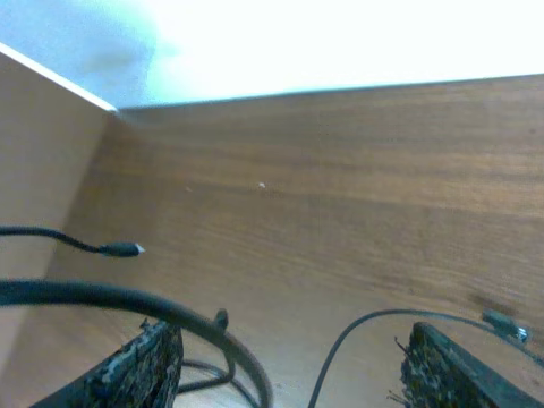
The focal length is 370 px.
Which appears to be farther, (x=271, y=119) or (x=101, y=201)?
(x=101, y=201)

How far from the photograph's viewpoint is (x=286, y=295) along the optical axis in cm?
43.4

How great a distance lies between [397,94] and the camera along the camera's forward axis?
43.3 cm

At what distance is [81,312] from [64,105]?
0.438 meters

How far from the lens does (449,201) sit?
13.98 inches

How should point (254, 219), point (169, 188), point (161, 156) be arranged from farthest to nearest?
1. point (161, 156)
2. point (169, 188)
3. point (254, 219)

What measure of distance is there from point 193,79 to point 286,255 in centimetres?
34.9

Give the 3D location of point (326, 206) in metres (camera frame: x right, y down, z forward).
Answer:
(0.067, 0.003, 0.441)

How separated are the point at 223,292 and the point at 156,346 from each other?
421mm

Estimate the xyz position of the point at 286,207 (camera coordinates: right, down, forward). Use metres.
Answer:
(0.019, 0.005, 0.478)

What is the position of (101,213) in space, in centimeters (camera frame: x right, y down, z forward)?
(-34.0, 1.9, 76.0)

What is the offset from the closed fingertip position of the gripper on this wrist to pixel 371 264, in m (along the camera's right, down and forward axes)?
(0.098, 0.029, 0.288)

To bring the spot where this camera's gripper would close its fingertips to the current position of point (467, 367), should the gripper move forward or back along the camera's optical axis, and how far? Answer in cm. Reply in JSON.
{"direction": "back", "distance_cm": 2.9}

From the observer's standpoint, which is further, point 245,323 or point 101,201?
point 101,201

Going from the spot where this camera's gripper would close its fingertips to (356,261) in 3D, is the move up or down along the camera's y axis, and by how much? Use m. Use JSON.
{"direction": "down", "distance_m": 0.027}

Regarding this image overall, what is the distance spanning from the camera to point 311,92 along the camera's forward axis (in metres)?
0.522

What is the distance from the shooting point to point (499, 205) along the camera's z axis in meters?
0.326

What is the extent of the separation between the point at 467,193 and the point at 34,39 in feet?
2.414

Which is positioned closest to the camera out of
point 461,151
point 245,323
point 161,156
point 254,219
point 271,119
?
point 461,151

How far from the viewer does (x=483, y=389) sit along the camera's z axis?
59 millimetres

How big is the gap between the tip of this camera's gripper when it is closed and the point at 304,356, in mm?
327

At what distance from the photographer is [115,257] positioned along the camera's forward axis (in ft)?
2.214

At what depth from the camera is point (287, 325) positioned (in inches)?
16.49

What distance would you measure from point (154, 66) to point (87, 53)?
0.134 meters

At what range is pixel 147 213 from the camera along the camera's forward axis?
2.170 feet

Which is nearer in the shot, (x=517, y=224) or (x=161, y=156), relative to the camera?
(x=517, y=224)

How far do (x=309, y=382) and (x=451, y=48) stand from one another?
0.371 metres
